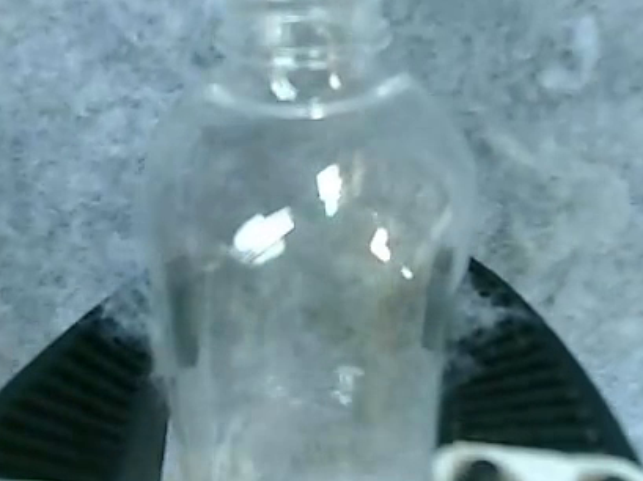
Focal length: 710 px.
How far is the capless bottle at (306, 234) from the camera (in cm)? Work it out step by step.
True size ≈ 5.4 cm
Endpoints: (146, 234), (469, 234)
Size in the image = 469 − 146 = 323 px
Depth = focal length × true size / size in the image = 710 × 5.4 / 323 = 11.9 cm
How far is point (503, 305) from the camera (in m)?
0.108
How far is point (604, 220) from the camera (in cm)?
12.9
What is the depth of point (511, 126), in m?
0.114
